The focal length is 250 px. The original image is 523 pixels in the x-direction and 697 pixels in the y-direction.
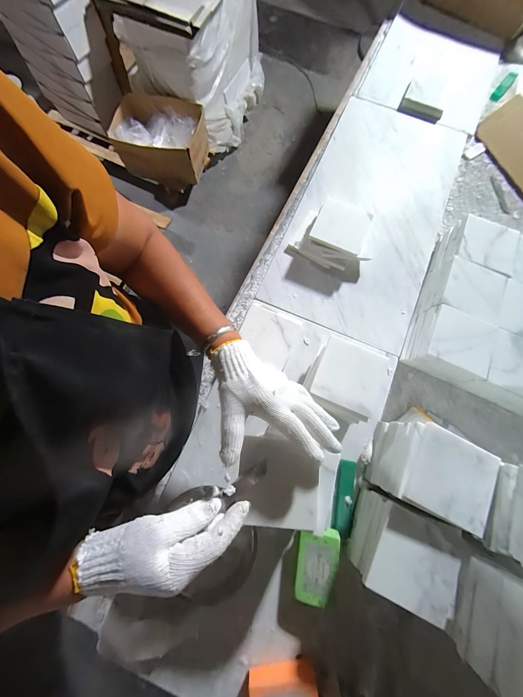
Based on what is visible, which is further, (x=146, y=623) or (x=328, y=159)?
(x=328, y=159)

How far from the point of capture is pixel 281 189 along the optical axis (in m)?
1.53

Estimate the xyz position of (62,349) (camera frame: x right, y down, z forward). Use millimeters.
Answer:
(-134, 1, 169)

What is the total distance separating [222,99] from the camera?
140.1 centimetres

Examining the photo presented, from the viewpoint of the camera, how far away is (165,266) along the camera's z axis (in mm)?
318

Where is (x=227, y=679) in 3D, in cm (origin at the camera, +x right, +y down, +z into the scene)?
(-5.0, 47.7, 36.2)

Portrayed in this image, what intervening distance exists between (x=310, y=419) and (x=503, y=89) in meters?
0.99

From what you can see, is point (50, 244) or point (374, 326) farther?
point (374, 326)

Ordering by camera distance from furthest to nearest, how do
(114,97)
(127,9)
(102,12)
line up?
(114,97) → (102,12) → (127,9)

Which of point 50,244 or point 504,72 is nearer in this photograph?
point 50,244

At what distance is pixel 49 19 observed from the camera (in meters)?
0.97

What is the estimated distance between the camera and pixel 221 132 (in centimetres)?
143.0

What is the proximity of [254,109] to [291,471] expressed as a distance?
2084 millimetres

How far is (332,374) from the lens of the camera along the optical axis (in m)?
0.40

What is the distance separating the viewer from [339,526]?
1.331ft

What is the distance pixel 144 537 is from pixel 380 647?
1.403 ft

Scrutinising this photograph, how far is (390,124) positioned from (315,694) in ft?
3.53

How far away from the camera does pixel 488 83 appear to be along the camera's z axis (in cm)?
63.0

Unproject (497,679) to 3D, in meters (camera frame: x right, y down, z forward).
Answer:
(0.229, 0.321, 0.244)

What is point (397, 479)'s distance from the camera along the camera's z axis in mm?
331

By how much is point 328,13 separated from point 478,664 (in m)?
2.46

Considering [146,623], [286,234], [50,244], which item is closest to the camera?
[50,244]

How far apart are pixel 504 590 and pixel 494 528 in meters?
0.06
